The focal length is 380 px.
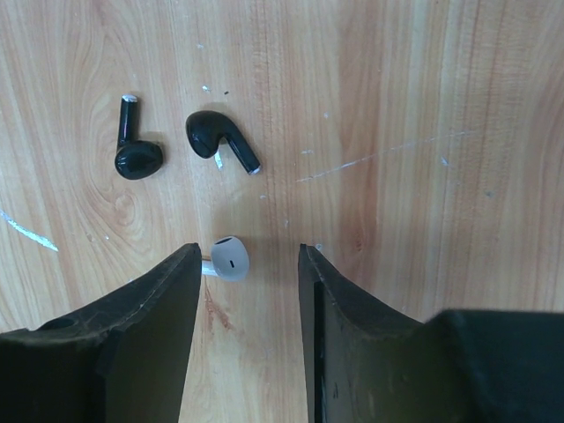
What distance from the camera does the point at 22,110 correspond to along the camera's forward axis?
0.502 feet

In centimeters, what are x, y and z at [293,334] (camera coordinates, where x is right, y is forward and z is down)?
(0.5, 17.5, 5.7)

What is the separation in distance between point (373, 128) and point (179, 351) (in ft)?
0.32

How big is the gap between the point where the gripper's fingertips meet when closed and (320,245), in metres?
0.03

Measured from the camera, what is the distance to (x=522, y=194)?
13.7cm

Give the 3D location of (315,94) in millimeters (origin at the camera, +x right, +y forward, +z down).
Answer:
(11, 134, -41)

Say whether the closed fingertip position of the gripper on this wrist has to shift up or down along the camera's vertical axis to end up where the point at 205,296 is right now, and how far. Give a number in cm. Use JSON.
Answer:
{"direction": "down", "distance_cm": 2.3}

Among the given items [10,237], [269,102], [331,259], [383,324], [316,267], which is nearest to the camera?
[383,324]

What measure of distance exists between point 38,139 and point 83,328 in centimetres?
12.5

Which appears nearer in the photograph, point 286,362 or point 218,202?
point 218,202

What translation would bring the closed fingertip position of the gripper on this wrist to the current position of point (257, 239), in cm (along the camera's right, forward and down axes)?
(0.4, 1.0, -0.5)

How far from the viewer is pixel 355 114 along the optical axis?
135 mm

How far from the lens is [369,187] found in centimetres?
14.4

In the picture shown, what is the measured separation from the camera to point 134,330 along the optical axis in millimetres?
70

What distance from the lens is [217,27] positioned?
0.428ft

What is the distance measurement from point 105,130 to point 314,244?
9.8cm

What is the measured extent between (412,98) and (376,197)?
0.123ft

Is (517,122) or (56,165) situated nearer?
(517,122)

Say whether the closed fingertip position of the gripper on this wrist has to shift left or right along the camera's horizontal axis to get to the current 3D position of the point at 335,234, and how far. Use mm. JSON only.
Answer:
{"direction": "right", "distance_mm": 36}

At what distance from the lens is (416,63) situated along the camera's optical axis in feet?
0.41

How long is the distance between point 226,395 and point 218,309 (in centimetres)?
5.4

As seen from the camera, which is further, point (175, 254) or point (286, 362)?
point (286, 362)

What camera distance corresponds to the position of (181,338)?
10.9 centimetres

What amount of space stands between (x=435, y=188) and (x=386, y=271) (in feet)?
0.13

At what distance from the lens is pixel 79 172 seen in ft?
0.52

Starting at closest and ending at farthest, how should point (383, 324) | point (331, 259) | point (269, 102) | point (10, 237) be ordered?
1. point (383, 324)
2. point (269, 102)
3. point (331, 259)
4. point (10, 237)

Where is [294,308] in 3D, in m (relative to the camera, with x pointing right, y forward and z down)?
(0.005, 0.170, 0.043)
